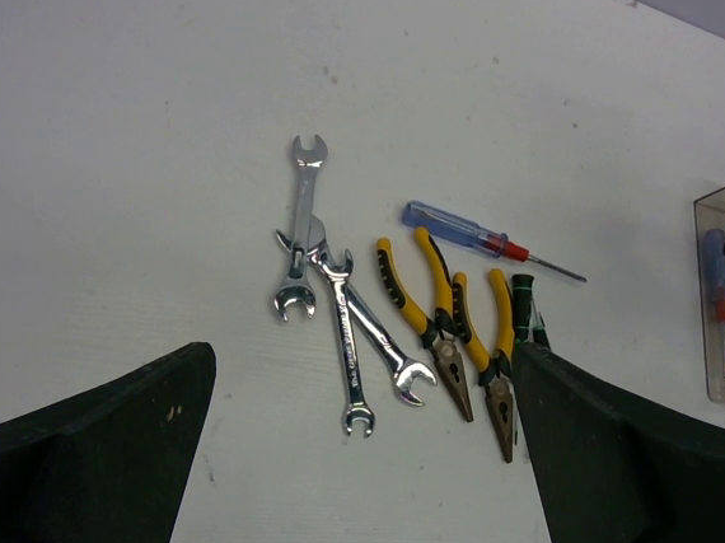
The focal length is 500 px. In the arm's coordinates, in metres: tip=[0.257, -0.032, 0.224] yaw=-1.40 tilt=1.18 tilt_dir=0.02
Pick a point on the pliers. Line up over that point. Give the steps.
Pliers: at (438, 335)
Where the gripper would land: (272, 402)
Offset right in the picture: about 0.128 m
Offset up in the picture: about 0.055 m
Picture right, in the arm's axes = (cos(yaw), sin(yaw)) = (cos(-1.40), sin(-1.40)) = (0.170, -0.985)
Picture up, in the arm's axes = (-sin(yaw), cos(yaw)) = (0.985, 0.170)
Move = offset right * picture right + offset up * picture up = 0.128 * (0.170, -0.985) + 0.055 * (0.985, 0.170) = (0.076, -0.117) m
Goal = tip + move = (0.257, -0.032) + (0.076, -0.117) = (0.333, -0.149) m
Length of the move = sqrt(0.076^2 + (-0.117)^2) = 0.140 m
Lined up before the move (within 0.02 m)? 0.140 >= 0.02, so no
